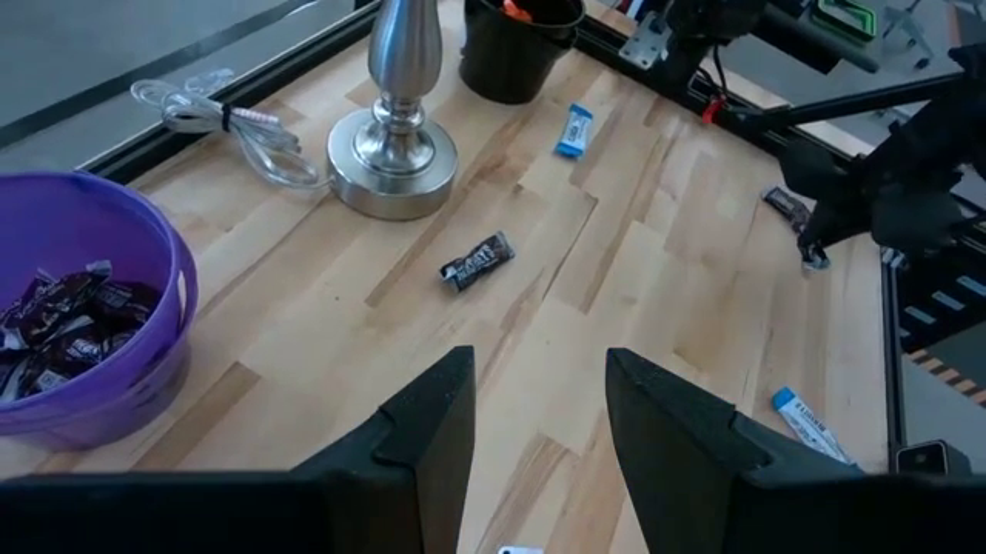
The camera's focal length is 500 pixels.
Operator: Could you check whether the gripper is right or left of the purple basket at [77, 220] in this image?
Robot: Right.
Operator: would the purple basket at [77, 220] travel farther from the camera or closer to it on its way to the dark candy bar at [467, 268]?
Robot: Farther.
Operator: If the dark candy bar were picked up and set down at the purple basket at [77, 220], which way would it have moved across the image: left or right?
Robot: Left.
